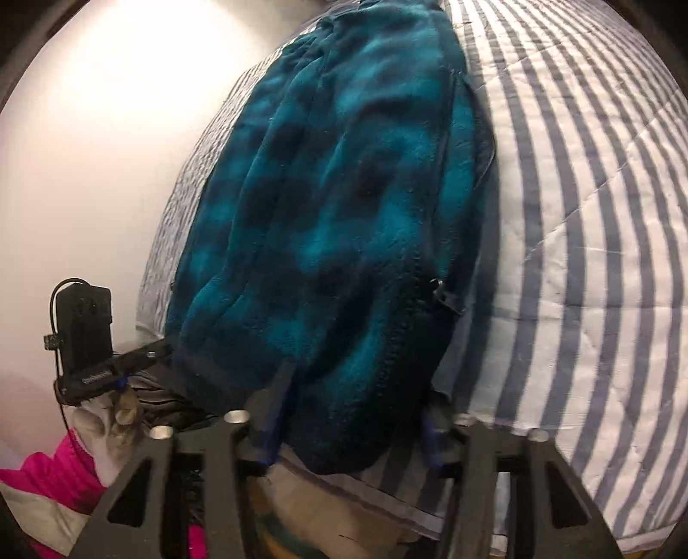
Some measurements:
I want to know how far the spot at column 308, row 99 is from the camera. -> Maybe 16.3 centimeters.
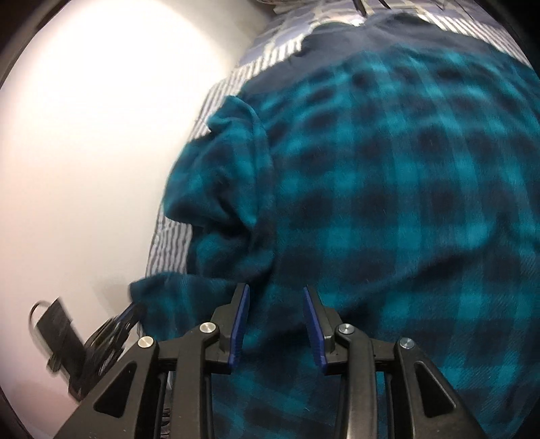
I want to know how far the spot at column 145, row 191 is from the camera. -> Maybe 39.4 centimeters.
